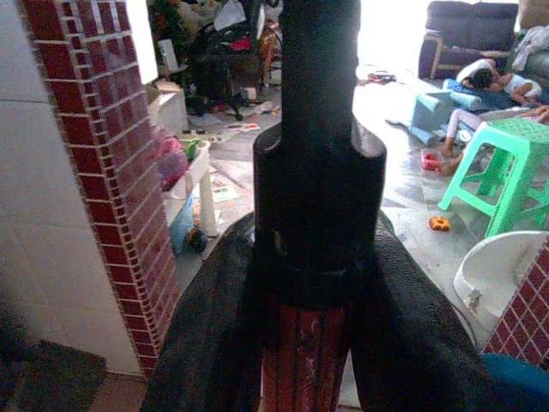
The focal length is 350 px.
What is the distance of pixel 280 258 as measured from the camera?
0.213ft

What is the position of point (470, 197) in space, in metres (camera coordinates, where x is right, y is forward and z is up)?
(0.797, 1.435, 0.025)

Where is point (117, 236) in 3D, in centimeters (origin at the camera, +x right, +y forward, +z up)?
(-28.1, 61.4, -5.7)

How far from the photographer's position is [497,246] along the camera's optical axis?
1145 millimetres

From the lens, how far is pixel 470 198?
143.5cm

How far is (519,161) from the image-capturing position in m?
1.266

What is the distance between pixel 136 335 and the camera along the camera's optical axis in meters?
0.784

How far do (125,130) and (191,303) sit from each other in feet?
1.931

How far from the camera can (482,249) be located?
114.7 cm

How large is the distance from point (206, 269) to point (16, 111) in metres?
0.571

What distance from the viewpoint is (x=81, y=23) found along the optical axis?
1.473 feet

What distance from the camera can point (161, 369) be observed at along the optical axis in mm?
56

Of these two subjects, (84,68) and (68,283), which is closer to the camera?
(84,68)

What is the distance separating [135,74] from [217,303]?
637mm

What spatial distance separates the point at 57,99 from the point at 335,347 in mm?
537

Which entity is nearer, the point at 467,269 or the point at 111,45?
the point at 111,45

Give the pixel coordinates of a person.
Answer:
[489, 79]

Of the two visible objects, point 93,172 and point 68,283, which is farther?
point 68,283
